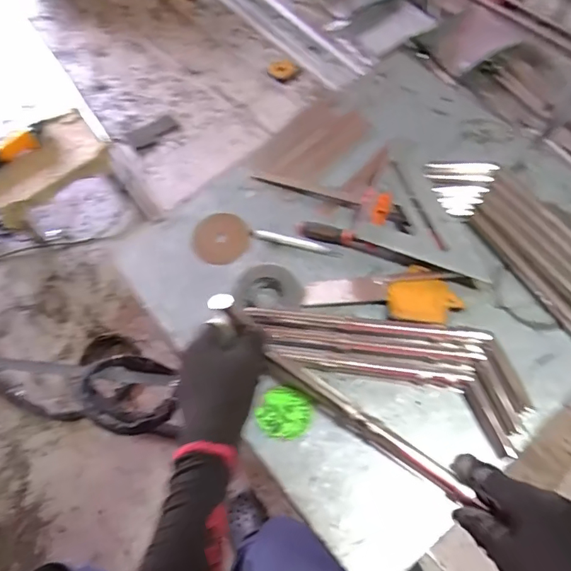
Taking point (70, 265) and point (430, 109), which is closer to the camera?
point (430, 109)

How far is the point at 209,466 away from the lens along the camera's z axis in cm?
43.8

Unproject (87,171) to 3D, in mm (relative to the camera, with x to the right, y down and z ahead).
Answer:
(-675, -388, 1713)

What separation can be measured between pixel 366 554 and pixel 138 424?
60.2 centimetres

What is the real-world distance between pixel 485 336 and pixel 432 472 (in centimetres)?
17.7

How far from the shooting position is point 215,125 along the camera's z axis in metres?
2.03

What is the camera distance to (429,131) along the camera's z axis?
0.76 metres

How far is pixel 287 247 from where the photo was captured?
71.0cm

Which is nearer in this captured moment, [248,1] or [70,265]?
[70,265]

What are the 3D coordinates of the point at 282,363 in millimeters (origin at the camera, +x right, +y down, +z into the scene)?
(-3, 92, 590)

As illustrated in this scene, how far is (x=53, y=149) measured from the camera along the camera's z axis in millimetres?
1685

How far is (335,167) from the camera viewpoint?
752mm

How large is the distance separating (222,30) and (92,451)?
1.88 meters

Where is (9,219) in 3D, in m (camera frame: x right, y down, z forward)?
(-0.926, -0.223, 1.688)

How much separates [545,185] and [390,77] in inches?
13.27

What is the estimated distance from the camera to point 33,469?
1.48 metres

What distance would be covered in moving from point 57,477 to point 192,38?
6.320ft

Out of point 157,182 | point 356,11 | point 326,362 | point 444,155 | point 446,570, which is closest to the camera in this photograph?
point 326,362

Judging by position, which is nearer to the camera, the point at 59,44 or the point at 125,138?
the point at 125,138

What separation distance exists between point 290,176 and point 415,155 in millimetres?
188

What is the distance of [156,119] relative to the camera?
2.08m

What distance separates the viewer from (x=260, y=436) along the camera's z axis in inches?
23.43

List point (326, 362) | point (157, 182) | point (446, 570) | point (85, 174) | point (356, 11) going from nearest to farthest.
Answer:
point (326, 362), point (446, 570), point (85, 174), point (157, 182), point (356, 11)
